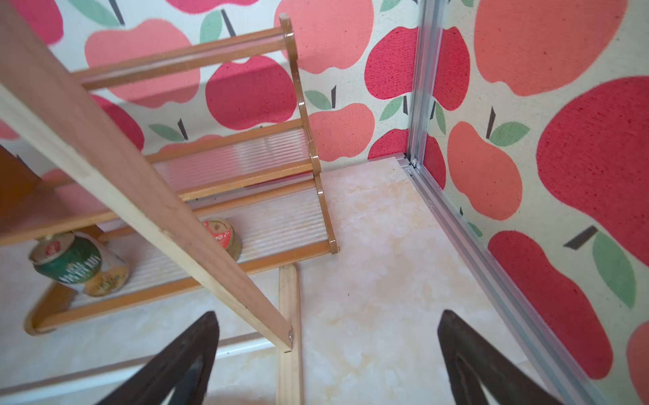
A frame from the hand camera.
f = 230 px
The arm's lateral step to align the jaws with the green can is 38 centimetres left.
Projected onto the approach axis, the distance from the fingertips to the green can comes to 19 centimetres.
